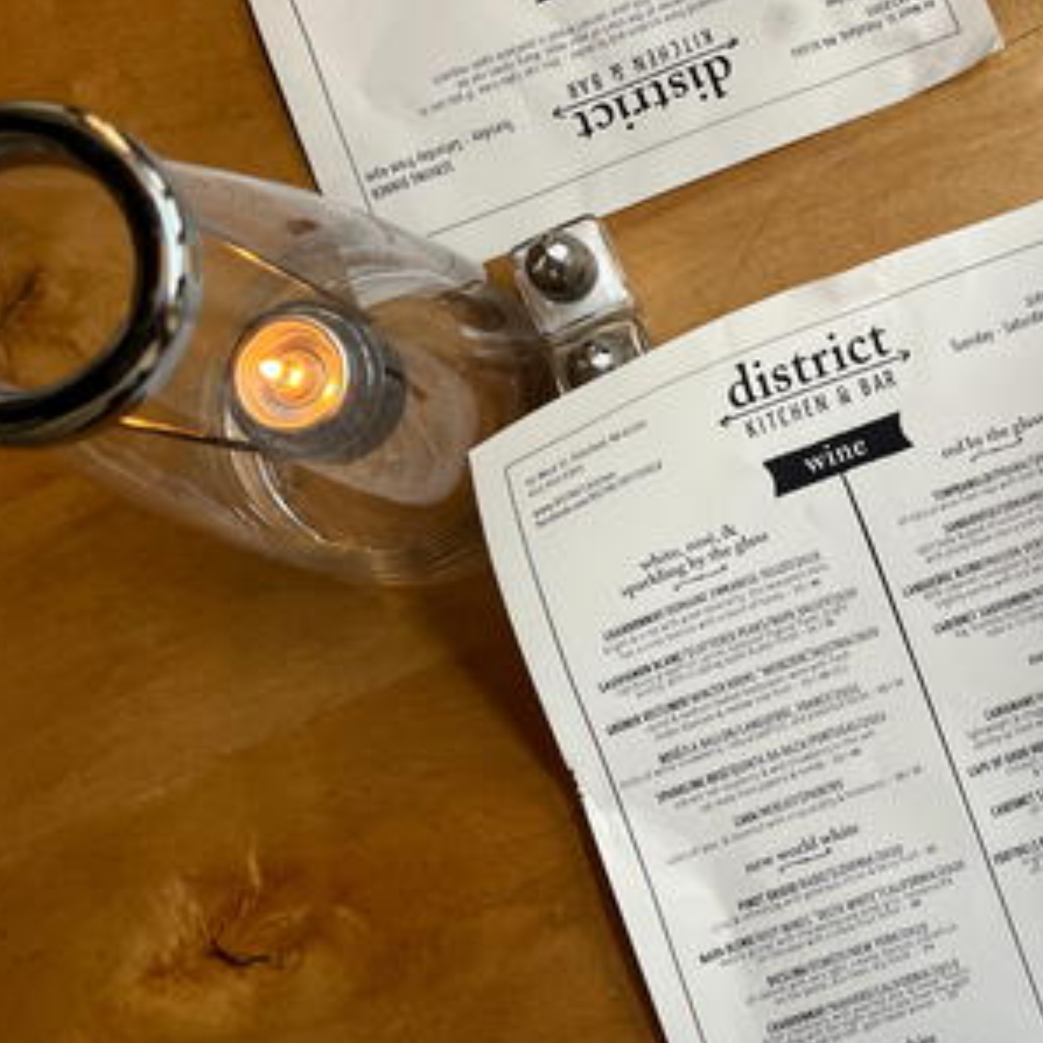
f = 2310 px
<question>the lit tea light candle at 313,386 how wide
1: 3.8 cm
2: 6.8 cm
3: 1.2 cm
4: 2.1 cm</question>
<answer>1</answer>
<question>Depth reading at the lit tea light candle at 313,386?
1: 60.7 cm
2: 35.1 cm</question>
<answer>1</answer>
